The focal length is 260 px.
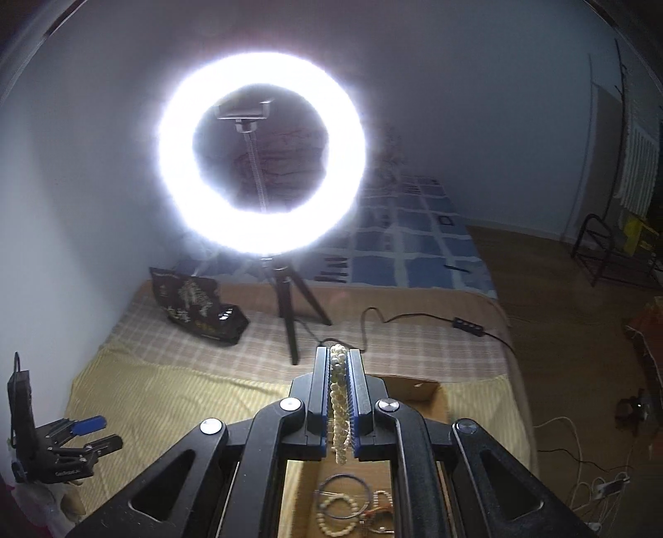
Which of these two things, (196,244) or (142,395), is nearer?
(142,395)

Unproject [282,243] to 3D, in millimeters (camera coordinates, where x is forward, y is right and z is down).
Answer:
(347, -71, -62)

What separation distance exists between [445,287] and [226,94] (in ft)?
1.98

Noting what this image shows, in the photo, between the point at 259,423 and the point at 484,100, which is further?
the point at 484,100

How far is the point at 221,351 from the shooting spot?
0.47 meters

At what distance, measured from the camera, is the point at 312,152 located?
3.132 ft

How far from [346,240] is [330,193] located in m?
0.52

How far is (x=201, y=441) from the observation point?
0.183 ft

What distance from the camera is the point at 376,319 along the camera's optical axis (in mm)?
518

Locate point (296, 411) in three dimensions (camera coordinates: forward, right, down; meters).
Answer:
(0.074, -0.012, 0.039)

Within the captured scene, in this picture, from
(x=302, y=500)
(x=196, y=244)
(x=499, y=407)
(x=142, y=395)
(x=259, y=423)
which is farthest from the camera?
(x=196, y=244)

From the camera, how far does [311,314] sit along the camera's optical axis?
542 millimetres

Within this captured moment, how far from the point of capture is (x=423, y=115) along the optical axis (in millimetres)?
1147

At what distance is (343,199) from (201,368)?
0.41 meters

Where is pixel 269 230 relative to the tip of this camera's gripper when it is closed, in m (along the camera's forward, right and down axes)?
(0.206, -0.089, -0.116)

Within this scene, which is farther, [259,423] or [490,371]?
[490,371]

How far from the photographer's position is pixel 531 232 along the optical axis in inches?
56.63

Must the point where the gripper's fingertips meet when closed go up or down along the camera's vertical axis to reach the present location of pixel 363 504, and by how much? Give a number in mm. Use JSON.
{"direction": "down", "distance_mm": 254}

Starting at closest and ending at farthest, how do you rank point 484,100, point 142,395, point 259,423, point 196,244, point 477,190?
point 259,423 → point 142,395 → point 196,244 → point 484,100 → point 477,190

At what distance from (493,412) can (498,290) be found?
0.90 m

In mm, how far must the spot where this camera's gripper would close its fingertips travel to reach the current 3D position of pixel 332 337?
365

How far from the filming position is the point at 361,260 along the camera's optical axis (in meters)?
0.71

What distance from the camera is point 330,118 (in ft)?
0.74

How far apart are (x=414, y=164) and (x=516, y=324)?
1066 millimetres

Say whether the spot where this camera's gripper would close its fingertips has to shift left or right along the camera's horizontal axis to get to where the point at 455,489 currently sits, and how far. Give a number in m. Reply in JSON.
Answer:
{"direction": "right", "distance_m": 0.032}

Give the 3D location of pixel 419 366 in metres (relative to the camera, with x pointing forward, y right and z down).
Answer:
(0.423, 0.152, 0.140)

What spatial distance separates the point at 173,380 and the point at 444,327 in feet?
1.84
